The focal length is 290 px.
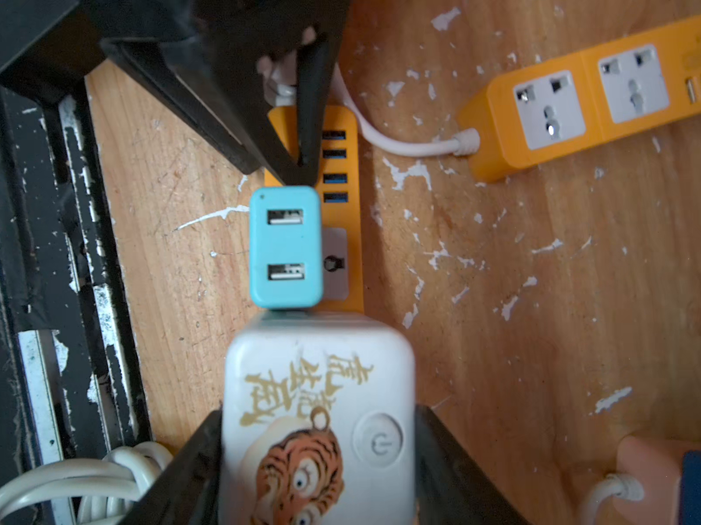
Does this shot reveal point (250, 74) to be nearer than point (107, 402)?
Yes

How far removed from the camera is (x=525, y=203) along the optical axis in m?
0.204

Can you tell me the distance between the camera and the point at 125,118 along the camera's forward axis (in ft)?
0.545

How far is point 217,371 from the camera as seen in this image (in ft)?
0.582

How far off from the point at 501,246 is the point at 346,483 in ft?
0.567

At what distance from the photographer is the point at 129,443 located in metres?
0.172

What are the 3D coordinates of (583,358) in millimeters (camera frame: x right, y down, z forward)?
(152, 59, 212)

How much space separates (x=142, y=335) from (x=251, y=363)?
143 millimetres

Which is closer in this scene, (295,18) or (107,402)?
(295,18)

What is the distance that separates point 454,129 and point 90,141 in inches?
9.03

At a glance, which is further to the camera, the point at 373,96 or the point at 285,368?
the point at 373,96

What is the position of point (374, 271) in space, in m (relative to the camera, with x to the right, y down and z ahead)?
(0.014, 0.005, 0.190)

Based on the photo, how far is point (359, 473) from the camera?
75mm

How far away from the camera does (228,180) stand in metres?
0.176

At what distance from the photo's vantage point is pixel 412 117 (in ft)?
0.630

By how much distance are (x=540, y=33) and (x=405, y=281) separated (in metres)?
0.176

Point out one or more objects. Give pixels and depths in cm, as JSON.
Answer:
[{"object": "teal USB charger", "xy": [286, 247], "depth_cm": 9.6}, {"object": "orange power strip", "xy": [345, 181], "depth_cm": 16.5}, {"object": "white cube", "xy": [318, 386], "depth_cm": 7.5}]

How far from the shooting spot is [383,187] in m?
0.190
